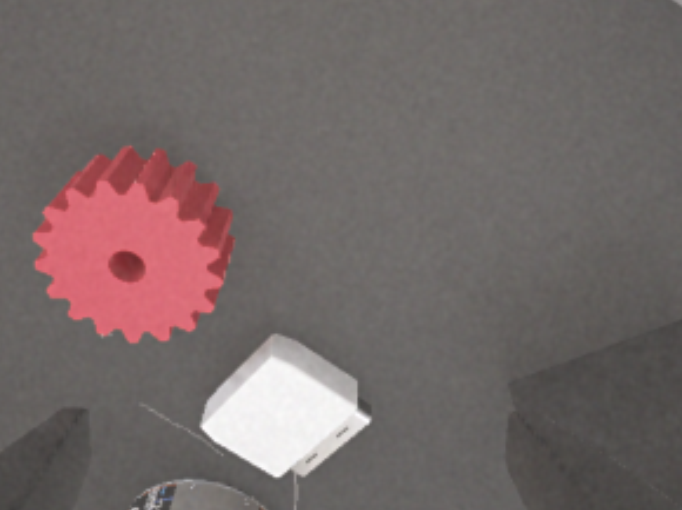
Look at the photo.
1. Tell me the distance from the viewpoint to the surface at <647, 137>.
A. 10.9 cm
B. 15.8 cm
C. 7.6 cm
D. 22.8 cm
B
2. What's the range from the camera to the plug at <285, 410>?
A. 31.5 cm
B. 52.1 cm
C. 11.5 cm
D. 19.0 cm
D
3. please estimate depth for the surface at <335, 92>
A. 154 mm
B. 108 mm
A
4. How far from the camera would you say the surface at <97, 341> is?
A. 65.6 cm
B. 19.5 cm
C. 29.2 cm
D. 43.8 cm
B
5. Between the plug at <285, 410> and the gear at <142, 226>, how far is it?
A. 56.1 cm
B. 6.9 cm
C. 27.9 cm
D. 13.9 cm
B
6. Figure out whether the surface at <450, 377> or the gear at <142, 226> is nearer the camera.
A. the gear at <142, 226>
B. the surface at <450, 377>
A
